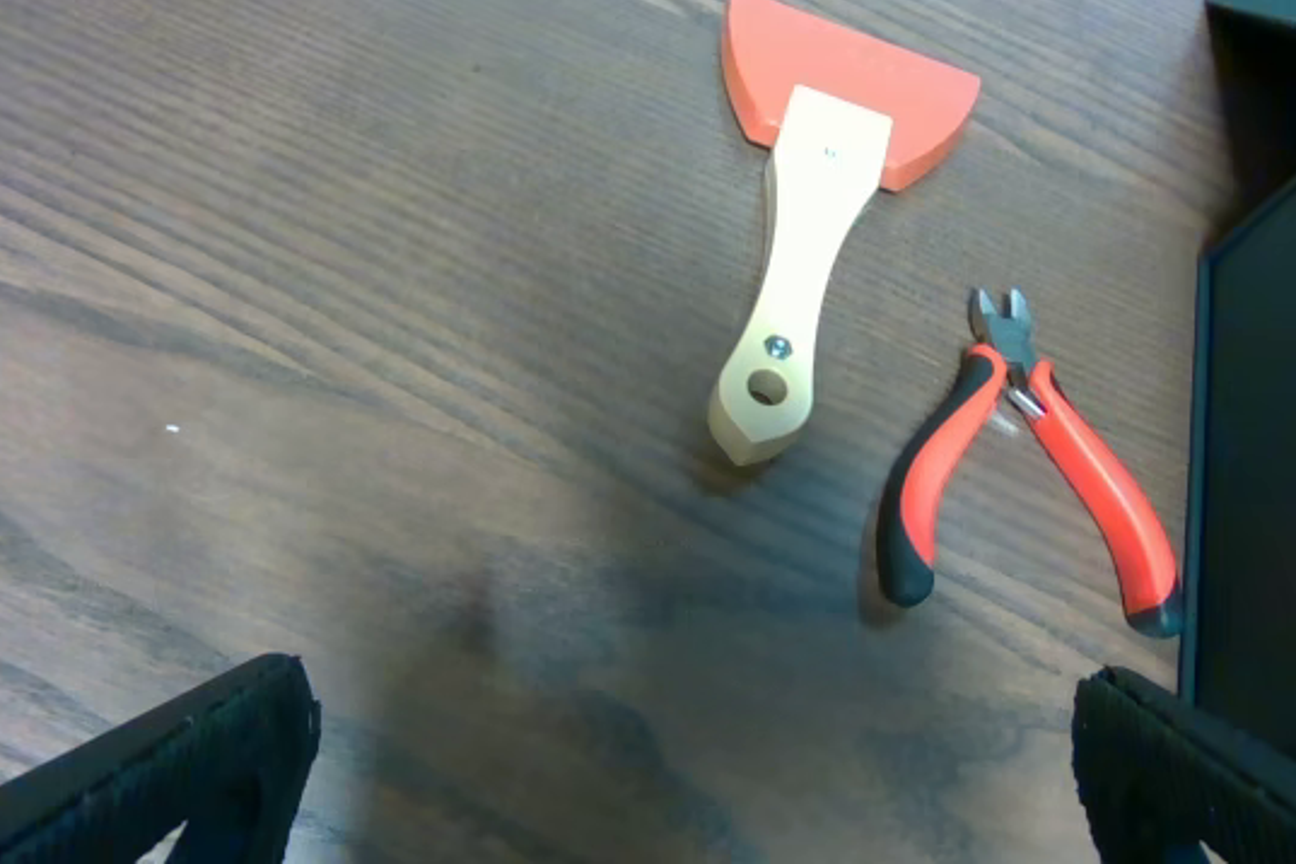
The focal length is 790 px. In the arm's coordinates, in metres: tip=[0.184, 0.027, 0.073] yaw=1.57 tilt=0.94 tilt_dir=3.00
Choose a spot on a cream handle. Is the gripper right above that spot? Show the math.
Cream handle: pixel (833, 136)
Where the gripper would land: (620, 763)
Offset right in the image ≈ 0.055 m
Offset up in the image ≈ 0.179 m
Image right, in the arm's axes = (cos(yaw), sin(yaw)) = (cos(1.57), sin(1.57)) = (0.001, 1.000)
Image up, in the arm's axes = (-sin(yaw), cos(yaw)) = (-1.000, 0.001)
Move = offset right · image right + offset up · image up = 0.055 · (0.001, 1.000) + 0.179 · (-1.000, 0.001) = (-0.179, 0.055) m
New position = tip + move = (0.184, 0.027) + (-0.179, 0.055) = (0.005, 0.082) m
Length of the move = √((-0.179)² + 0.055²) = 0.187 m
Lined up (within 0.02 m)? 0.187 ≥ 0.02, so no
